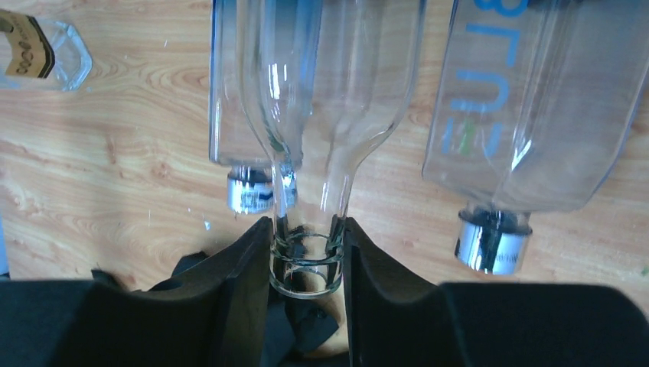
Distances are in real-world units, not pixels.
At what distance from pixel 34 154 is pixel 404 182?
0.542m

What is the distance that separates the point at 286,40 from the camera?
0.358 ft

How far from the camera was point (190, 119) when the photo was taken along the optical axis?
33.7cm

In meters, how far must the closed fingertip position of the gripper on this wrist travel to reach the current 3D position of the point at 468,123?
0.087

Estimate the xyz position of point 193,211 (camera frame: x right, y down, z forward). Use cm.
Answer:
(-14.0, 3.3, 35.9)

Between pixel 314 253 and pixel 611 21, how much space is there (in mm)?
155

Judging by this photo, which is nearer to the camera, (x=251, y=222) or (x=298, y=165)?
(x=298, y=165)

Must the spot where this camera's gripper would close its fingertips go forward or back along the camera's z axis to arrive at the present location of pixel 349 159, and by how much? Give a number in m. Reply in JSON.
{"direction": "back", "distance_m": 0.025}

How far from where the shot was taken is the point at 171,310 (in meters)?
0.046

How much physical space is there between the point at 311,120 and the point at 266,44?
2.9cm

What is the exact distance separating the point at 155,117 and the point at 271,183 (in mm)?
215

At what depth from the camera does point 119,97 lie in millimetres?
378

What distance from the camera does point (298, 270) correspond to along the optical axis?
0.409 feet

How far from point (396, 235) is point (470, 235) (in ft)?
0.347

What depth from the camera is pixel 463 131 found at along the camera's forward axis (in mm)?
153

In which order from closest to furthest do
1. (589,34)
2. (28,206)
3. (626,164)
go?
(589,34) → (626,164) → (28,206)

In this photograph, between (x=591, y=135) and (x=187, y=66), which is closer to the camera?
(x=591, y=135)

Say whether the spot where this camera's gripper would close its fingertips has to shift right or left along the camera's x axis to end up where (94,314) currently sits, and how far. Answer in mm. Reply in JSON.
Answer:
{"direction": "left", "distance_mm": 19}

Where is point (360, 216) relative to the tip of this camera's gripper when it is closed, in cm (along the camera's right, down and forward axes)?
(3.8, 1.0, 12.5)

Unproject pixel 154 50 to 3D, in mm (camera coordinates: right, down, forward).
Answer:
(-175, -137, 342)

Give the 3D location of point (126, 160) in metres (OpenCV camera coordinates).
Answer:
(-0.235, -0.025, 0.393)

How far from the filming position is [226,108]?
0.184m

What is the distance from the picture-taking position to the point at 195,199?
1.163 feet

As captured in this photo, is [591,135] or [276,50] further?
[591,135]

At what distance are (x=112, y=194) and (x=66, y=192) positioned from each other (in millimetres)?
105

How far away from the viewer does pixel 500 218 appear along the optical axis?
0.151 m

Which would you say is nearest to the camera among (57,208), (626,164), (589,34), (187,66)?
(589,34)
